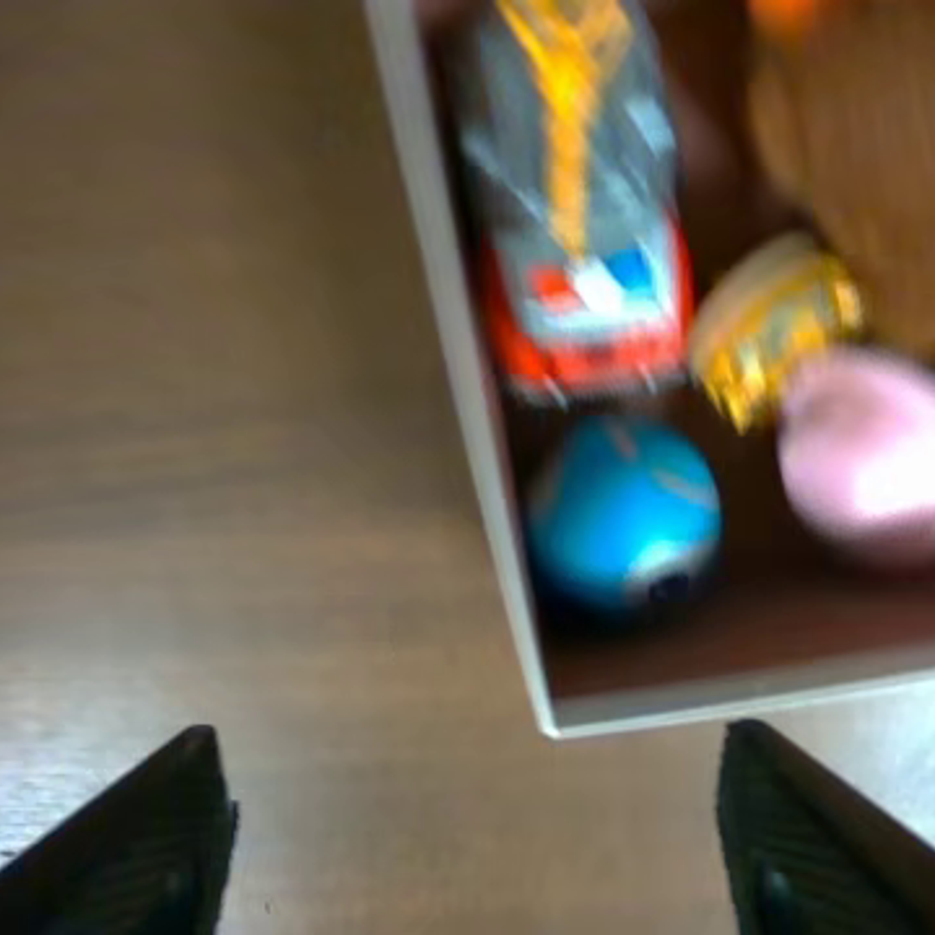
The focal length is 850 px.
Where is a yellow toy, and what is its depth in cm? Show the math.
Position in the image: (783, 307)
Opposite edges: (704, 391), (834, 261)
Span in pixels = sqrt((834 - 704)**2 + (391 - 261)**2) = 184 px
Actual span ~ 5.0 cm
Depth = focal length * actual span / span in pixels = 850 * 5.0 / 184 = 23.1 cm
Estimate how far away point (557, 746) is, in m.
0.319
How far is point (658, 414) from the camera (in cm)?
28.5
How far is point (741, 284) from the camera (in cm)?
24.0
